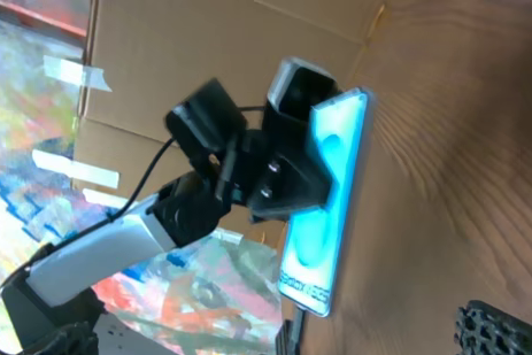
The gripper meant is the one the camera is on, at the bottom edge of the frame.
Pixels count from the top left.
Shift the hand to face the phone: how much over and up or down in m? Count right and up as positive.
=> [+0.052, +0.021]
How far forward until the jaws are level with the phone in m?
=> 0.172
